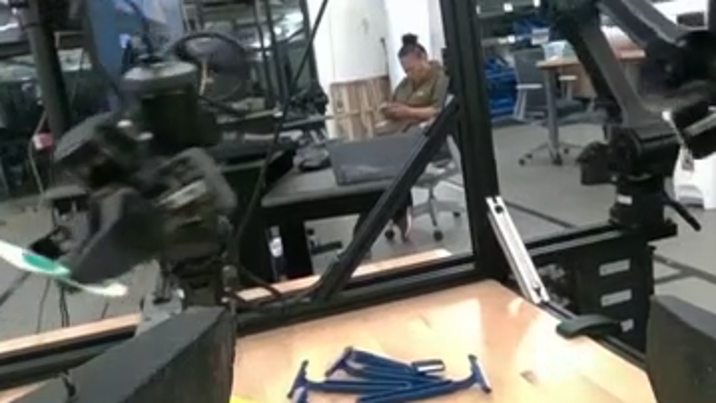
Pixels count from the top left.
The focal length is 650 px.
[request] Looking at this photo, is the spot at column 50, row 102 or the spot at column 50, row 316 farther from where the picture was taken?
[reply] the spot at column 50, row 316
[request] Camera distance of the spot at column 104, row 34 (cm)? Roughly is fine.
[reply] approximately 119 cm
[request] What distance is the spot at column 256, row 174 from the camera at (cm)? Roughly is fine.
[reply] approximately 131 cm
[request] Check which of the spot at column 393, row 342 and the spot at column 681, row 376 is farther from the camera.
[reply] the spot at column 393, row 342
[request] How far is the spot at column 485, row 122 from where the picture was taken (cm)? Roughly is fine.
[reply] approximately 80 cm
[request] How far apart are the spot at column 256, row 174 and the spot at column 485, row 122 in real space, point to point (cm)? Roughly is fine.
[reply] approximately 63 cm
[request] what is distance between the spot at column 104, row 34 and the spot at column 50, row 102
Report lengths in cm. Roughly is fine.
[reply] approximately 22 cm
